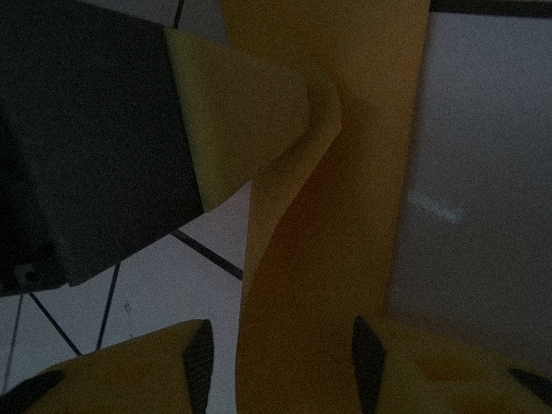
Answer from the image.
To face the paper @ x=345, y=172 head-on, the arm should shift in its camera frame up.
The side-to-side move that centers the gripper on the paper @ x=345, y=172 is 0.8 inches to the right.
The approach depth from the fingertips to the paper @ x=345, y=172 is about 1.2 inches.
